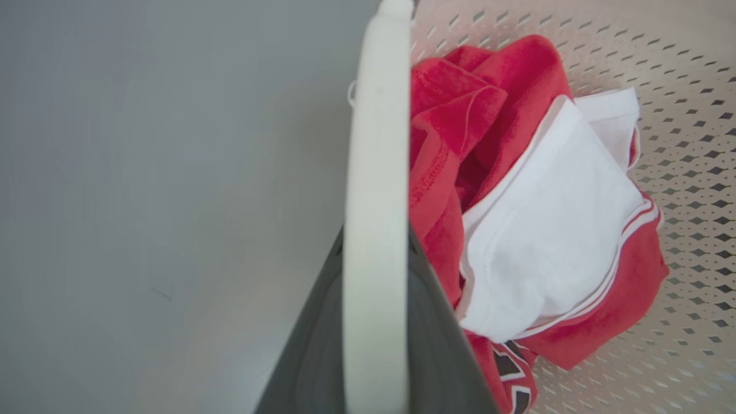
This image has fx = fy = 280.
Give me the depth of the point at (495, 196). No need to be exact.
Approximately 13 centimetres.
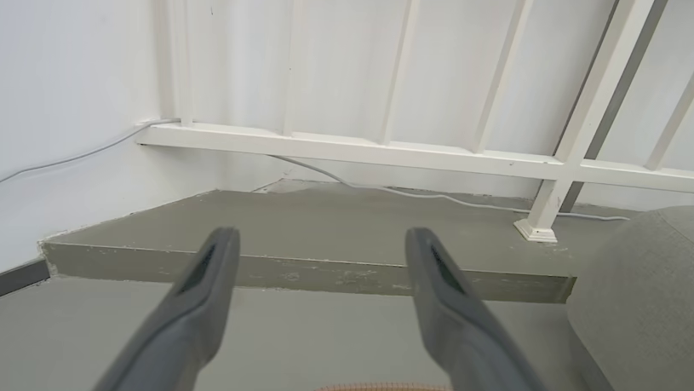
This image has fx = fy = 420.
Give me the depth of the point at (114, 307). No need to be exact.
Approximately 67 centimetres.
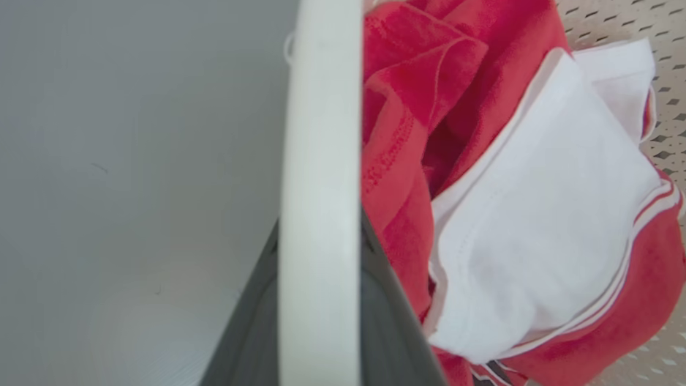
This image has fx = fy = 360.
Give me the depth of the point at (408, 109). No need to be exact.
Approximately 13 centimetres.
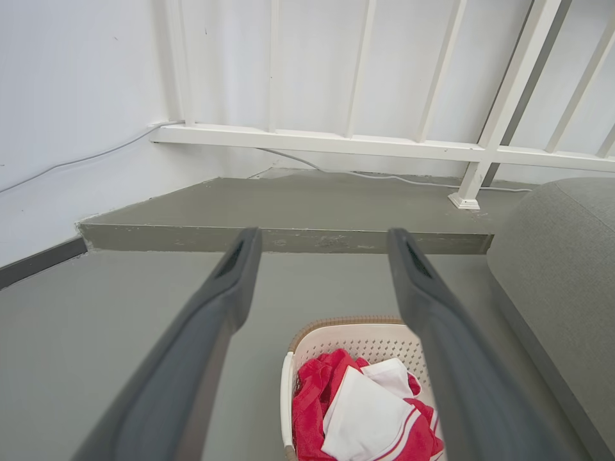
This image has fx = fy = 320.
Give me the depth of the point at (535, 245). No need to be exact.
Approximately 54 centimetres.
